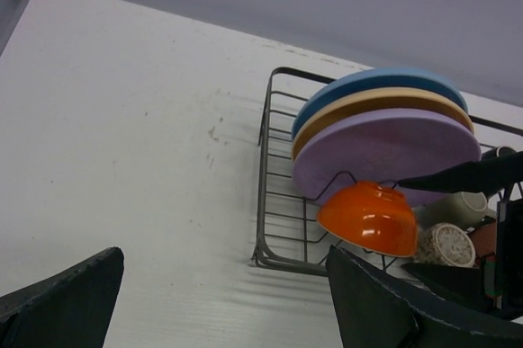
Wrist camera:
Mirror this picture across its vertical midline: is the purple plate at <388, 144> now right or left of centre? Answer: left
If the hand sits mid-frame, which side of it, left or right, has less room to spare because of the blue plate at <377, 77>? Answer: right
